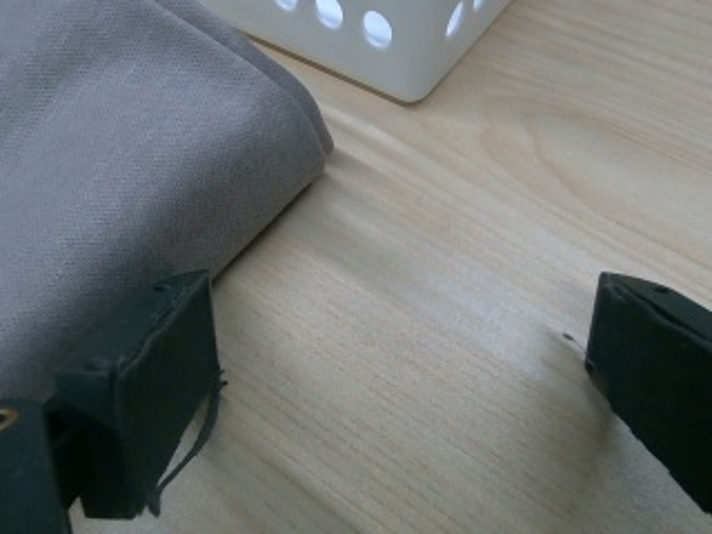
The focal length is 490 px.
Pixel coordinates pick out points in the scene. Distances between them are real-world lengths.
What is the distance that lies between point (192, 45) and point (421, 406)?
86 millimetres

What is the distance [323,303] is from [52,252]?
54 millimetres

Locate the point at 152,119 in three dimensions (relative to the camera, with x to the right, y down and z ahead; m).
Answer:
(-0.039, -0.028, 0.092)

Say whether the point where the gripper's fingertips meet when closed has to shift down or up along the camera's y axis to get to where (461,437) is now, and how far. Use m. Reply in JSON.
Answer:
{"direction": "down", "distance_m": 0.027}

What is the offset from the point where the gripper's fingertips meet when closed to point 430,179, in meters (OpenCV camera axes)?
(0.010, -0.029, 0.014)

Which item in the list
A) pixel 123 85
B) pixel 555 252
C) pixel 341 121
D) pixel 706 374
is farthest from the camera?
pixel 341 121

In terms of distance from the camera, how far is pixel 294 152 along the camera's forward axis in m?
0.108

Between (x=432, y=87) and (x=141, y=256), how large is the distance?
0.311 ft

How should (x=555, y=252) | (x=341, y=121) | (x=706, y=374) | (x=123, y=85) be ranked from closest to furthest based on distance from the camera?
(x=706, y=374)
(x=123, y=85)
(x=555, y=252)
(x=341, y=121)

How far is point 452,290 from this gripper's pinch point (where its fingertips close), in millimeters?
13

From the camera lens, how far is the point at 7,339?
7.6 centimetres

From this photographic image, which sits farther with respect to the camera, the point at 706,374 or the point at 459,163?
the point at 459,163

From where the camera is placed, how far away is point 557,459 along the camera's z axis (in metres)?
0.094

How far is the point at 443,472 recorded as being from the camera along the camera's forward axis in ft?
0.303

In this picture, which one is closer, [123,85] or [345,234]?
[123,85]

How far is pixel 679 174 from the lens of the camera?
127mm

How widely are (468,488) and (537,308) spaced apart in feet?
0.138

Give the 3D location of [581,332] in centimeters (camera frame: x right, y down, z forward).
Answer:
(5.0, 1.4, 10.6)

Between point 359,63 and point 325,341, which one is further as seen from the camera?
point 359,63

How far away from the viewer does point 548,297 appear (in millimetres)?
110

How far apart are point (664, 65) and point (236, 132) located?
13.4 centimetres

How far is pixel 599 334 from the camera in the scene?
9.0 centimetres

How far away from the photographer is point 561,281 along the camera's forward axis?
0.112 metres

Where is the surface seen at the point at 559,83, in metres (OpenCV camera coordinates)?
(0.061, -0.055, 0.144)

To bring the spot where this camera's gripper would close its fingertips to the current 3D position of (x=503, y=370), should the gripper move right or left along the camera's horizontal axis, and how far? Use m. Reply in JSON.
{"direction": "right", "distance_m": 0.022}

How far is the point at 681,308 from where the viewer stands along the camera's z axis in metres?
0.075

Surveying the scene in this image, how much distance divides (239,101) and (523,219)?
7.3cm
